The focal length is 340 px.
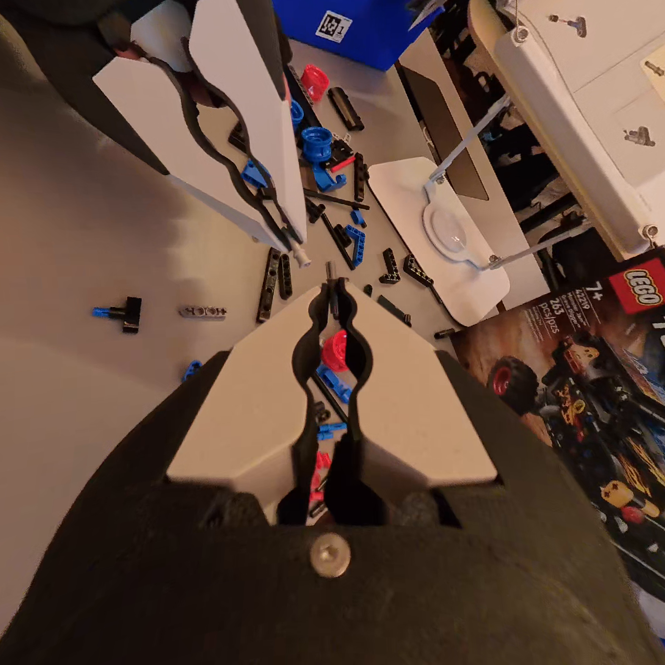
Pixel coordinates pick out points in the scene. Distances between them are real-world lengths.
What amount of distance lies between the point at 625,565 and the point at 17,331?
0.438 m

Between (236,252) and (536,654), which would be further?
(236,252)

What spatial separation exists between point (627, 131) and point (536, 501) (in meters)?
0.354

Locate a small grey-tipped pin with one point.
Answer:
(329,271)

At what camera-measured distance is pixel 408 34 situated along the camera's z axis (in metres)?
0.451

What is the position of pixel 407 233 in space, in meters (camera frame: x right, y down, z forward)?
(0.087, -0.119, 0.394)

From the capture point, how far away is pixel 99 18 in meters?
0.118

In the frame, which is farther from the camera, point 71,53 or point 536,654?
point 71,53

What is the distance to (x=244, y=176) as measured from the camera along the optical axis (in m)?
0.295

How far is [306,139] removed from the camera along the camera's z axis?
326 millimetres

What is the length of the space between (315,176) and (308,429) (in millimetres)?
325

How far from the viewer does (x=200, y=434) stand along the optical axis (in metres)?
0.072

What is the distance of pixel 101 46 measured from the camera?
123 mm

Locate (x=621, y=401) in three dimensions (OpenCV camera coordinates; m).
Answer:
(0.211, 0.049, 0.252)

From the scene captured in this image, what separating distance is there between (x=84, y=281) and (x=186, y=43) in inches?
5.82

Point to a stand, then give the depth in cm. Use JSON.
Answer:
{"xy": [583, 137], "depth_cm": 26.5}

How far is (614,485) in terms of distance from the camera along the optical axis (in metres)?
0.265

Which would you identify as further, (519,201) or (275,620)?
(519,201)

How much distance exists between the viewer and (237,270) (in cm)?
26.5
